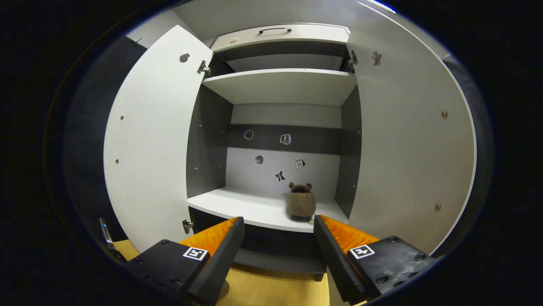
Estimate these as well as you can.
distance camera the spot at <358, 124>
34.9 cm.

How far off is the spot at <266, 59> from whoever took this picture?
46.4 cm.

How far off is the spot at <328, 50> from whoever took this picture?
35.2 cm.

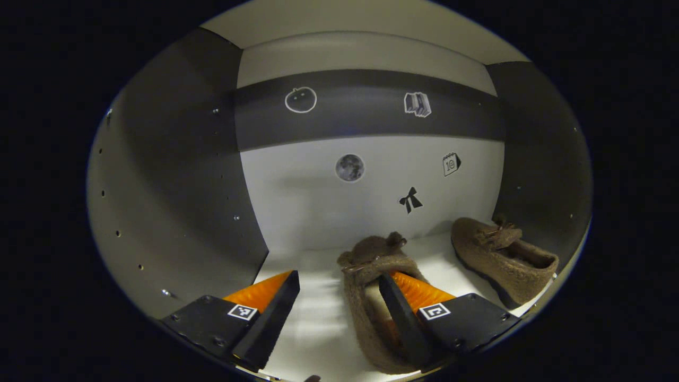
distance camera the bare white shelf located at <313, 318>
14.4 cm.

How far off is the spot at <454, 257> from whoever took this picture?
21.5 cm.

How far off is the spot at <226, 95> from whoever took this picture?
15.5 cm.

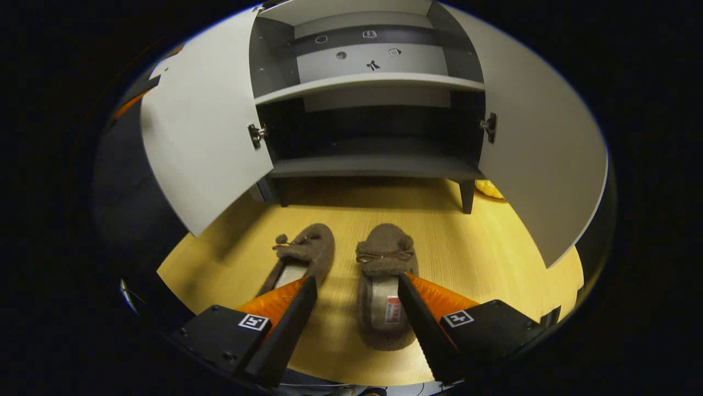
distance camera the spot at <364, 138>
52.8 cm.

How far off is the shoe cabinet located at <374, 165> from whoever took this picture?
33.9 cm.

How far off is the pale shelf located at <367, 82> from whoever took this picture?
24.7 cm.

